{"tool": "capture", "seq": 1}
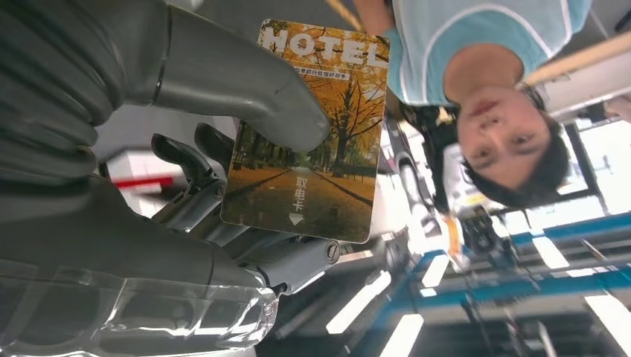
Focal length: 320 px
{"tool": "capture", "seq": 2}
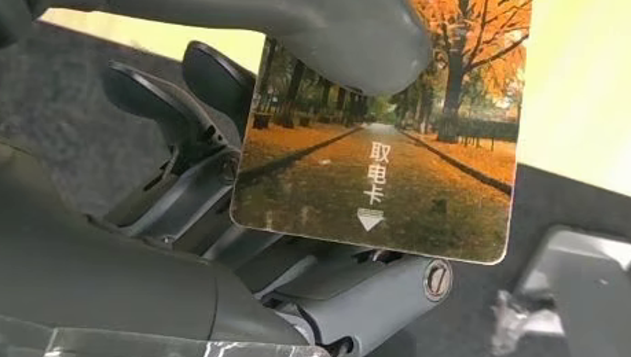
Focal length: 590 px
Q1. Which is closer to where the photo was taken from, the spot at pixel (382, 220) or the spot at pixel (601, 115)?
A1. spot at pixel (382, 220)

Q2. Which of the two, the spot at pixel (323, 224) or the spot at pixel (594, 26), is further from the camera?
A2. spot at pixel (594, 26)

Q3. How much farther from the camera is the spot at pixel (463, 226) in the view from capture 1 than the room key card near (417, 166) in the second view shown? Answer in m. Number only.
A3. 1.70

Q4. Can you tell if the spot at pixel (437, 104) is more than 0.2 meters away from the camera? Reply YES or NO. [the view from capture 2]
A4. NO

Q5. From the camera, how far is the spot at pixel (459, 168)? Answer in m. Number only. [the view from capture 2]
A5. 0.12

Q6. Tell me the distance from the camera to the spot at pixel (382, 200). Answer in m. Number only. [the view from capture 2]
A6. 0.12

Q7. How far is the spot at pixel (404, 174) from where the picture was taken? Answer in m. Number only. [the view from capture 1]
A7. 1.85

